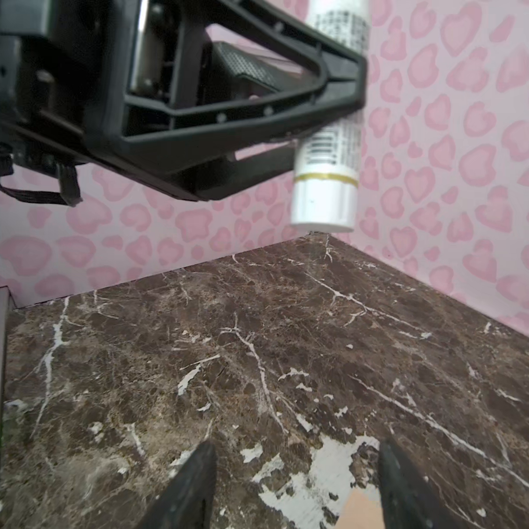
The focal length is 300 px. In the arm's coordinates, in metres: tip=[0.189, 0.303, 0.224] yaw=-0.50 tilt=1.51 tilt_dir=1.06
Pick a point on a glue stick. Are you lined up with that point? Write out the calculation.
Glue stick: pixel (329, 153)
Where the gripper would land if lowered straight down: below the picture
Offset right in the picture: about 0.009 m
Offset up in the picture: about 0.049 m
Picture right, in the arm's axes = (cos(yaw), sin(yaw)) = (cos(-0.50), sin(-0.50)) = (0.878, -0.479)
Picture up, in the arm's axes = (-sin(yaw), cos(yaw)) = (0.479, 0.878)
Move = offset right * picture right + offset up * picture up = 0.009 * (0.878, -0.479) + 0.049 * (0.479, 0.878) = (0.031, 0.039) m
Goal = tip + move = (0.189, 0.303) + (0.031, 0.039) = (0.220, 0.342) m
Distance to move = sqrt(0.031^2 + 0.039^2) = 0.050 m
Lined up (within 0.02 m)? 0.050 >= 0.02, so no
